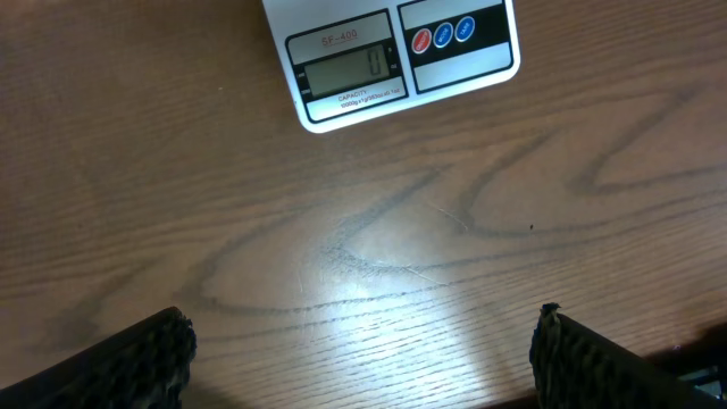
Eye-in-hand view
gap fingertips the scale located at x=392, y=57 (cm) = 19.1
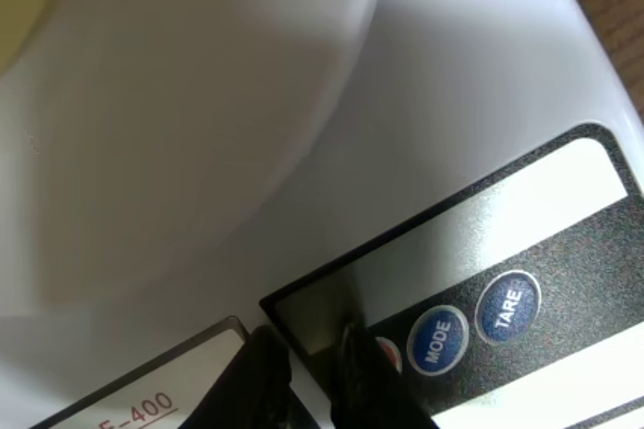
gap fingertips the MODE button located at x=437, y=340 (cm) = 2.5
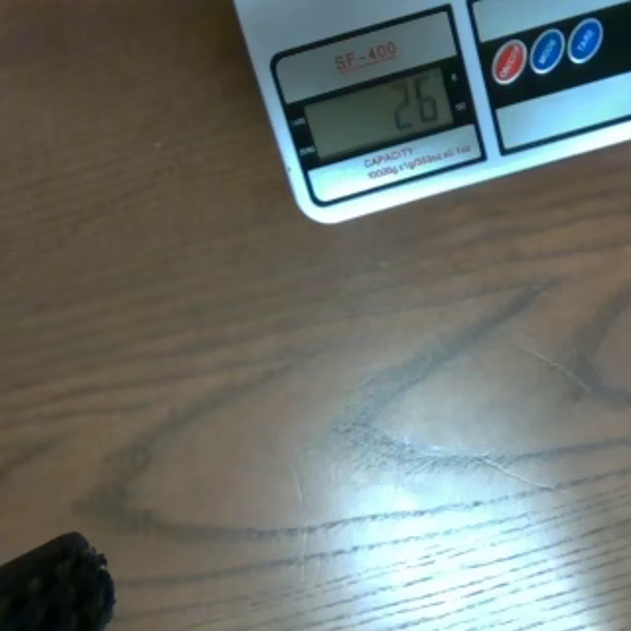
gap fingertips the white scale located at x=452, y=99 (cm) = 19.0
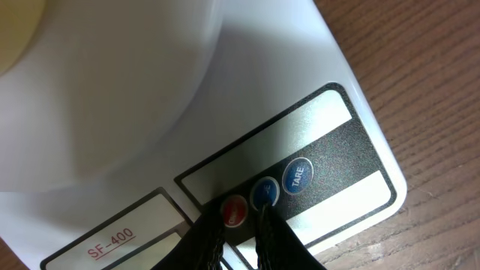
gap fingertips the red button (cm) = 0.4
